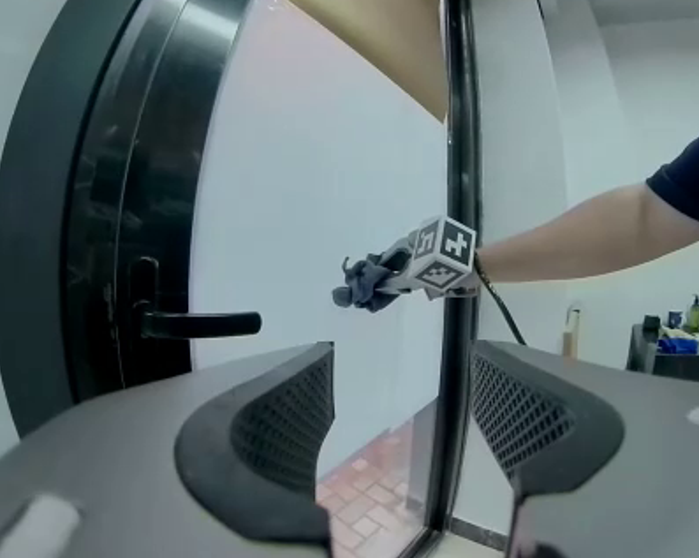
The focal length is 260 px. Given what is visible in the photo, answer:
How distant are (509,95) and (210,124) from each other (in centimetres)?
96.8

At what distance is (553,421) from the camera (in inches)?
2.55

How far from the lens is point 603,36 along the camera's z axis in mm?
743

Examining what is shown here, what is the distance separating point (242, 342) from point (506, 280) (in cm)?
38.1

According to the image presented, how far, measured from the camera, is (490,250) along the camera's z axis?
1.162 ft

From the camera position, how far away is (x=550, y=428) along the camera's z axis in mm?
66

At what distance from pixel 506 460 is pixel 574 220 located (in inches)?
12.57

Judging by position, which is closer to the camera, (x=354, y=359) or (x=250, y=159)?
(x=250, y=159)

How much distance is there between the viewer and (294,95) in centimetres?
34.7

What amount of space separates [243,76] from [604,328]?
5.267ft

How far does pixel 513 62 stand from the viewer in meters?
0.658

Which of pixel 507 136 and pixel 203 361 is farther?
pixel 507 136

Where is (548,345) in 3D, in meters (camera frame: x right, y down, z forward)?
(0.614, 0.242, 0.709)

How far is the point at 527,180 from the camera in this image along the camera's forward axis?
2.297 feet

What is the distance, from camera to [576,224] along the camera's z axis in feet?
0.856

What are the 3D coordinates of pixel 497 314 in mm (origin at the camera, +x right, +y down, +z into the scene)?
(483, 134, 808)

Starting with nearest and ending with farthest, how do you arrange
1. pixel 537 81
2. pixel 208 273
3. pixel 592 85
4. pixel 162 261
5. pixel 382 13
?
1. pixel 162 261
2. pixel 208 273
3. pixel 382 13
4. pixel 537 81
5. pixel 592 85

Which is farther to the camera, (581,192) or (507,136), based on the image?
(581,192)

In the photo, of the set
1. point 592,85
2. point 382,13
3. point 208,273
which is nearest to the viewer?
point 208,273

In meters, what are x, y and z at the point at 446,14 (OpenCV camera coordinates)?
(0.339, -1.014, 0.665)

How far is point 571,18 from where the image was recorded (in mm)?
755

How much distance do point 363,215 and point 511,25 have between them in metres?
1.067

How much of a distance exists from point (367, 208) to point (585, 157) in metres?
1.310
